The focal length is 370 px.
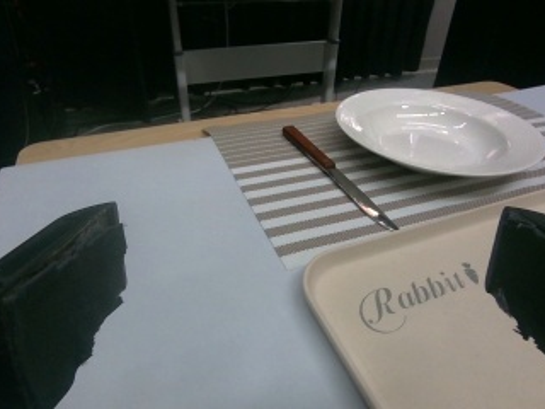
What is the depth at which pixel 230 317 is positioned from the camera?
23.7cm

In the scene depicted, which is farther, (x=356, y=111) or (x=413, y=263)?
(x=356, y=111)

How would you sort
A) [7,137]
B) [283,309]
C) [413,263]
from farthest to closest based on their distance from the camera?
[7,137]
[413,263]
[283,309]

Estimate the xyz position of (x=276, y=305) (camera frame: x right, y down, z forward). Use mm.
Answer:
(3, 67, 244)

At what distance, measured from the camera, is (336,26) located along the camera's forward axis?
5.708ft

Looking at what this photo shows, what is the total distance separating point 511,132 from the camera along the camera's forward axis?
40.2 cm

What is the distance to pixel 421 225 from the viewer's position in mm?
294

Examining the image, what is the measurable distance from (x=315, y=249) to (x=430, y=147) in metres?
0.215

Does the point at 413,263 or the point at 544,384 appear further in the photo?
the point at 413,263

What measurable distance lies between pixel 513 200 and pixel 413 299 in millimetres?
159

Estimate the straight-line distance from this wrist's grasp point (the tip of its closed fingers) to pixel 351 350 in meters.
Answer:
0.133

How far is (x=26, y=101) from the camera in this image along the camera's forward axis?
122.7 cm

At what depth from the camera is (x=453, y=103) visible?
1.520ft

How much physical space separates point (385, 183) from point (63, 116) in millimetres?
1894

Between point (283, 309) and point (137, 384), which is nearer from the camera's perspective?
point (137, 384)

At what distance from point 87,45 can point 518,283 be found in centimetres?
183.7

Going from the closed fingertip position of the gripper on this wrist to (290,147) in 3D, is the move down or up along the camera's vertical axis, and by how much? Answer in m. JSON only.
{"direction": "up", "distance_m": 0.073}

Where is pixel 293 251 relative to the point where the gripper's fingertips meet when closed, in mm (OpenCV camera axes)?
(7, 28, 172)

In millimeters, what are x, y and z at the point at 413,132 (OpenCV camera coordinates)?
(169, -87, 444)

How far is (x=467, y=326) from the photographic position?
230 millimetres

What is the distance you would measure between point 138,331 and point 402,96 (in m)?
0.413

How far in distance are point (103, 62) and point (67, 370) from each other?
5.880ft

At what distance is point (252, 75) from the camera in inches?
69.90

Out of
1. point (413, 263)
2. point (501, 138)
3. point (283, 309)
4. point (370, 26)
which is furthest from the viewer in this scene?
point (370, 26)

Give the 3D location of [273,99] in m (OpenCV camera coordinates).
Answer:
(0.006, -0.628, 2.222)

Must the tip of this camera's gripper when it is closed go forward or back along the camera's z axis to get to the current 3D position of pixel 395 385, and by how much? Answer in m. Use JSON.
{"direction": "forward", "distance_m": 0.085}

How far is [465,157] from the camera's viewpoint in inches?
15.62
